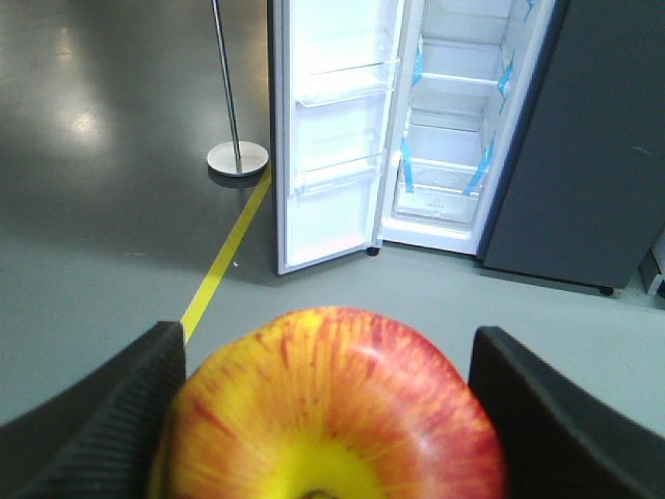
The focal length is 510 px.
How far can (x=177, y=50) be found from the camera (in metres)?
3.370

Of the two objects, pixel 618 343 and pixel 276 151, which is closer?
pixel 276 151

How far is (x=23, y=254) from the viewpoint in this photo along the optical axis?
1.803 meters

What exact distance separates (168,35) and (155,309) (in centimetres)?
258.6

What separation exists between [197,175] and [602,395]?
67.13 inches

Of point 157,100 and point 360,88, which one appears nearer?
point 360,88

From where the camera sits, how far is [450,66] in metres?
1.897

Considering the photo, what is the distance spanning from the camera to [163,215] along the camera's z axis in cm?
200.4

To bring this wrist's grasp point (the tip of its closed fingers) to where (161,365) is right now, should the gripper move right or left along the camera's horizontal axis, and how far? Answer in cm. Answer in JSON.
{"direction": "left", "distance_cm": 3.4}

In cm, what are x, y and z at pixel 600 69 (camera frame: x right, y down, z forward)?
(68.5, -42.0, 131.7)

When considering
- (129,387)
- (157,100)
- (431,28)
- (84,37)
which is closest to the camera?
(129,387)

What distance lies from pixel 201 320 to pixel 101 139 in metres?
1.298

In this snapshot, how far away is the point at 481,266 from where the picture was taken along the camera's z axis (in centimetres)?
184.4

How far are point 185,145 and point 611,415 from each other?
8.213 feet

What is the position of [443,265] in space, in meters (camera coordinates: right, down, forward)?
(0.401, 0.115, 1.840)

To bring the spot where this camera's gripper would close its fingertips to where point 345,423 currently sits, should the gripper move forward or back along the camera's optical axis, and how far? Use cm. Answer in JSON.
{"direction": "back", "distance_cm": 3.1}

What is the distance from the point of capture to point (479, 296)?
1.731m

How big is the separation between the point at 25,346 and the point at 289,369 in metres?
1.686

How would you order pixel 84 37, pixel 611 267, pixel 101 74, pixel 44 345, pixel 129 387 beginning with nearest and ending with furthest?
pixel 129 387 → pixel 44 345 → pixel 611 267 → pixel 101 74 → pixel 84 37

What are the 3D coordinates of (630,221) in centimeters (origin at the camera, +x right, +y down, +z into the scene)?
(91.1, -3.6, 157.5)

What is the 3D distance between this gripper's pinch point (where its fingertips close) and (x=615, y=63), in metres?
1.457

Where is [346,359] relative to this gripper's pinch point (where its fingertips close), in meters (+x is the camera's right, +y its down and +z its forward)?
(0.003, -0.007, -0.027)

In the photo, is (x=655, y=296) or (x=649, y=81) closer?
(x=649, y=81)

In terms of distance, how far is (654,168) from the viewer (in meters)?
1.456

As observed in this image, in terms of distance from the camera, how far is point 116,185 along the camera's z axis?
214.8 centimetres

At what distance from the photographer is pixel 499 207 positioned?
5.442 ft

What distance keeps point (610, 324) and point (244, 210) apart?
1356 millimetres
